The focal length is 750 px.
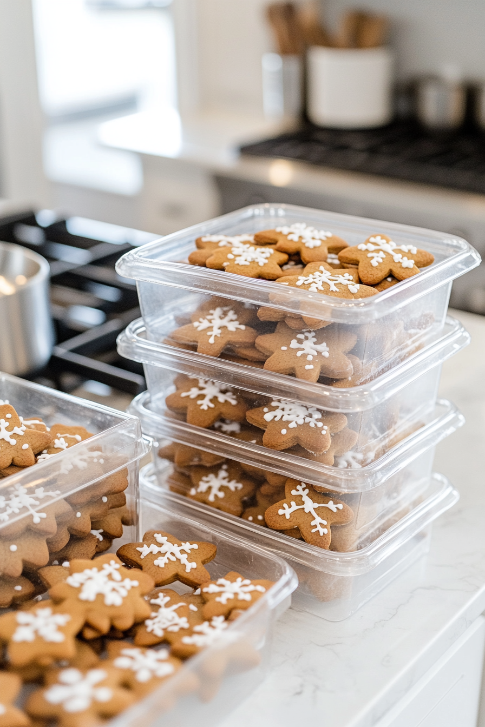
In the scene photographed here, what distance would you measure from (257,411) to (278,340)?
79mm

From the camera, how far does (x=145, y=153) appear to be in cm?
269

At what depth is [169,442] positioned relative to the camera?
82 cm

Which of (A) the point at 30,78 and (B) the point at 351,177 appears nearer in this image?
(B) the point at 351,177

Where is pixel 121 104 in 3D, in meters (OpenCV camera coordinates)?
(-0.81, -1.74, 5.03)

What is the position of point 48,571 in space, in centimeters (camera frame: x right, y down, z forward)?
(-16, 17, 61)

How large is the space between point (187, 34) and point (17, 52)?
2.58ft

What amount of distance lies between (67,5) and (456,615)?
15.1ft

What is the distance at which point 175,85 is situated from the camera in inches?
131

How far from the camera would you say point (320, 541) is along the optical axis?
0.69 metres

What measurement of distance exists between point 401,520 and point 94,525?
306mm

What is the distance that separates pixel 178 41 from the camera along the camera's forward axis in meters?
3.19

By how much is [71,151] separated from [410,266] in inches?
158

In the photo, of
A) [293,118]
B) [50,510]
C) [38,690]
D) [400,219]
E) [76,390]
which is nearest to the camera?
[38,690]

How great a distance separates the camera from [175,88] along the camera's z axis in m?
3.46

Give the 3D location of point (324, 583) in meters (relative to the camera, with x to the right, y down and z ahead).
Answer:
(0.08, 0.20, 0.69)

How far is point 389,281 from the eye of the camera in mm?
708

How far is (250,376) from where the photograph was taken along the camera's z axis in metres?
0.71

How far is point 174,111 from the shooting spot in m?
3.35

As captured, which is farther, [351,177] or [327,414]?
[351,177]

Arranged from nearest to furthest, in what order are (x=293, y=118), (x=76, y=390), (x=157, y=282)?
(x=157, y=282) → (x=76, y=390) → (x=293, y=118)

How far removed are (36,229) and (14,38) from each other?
2.20 meters
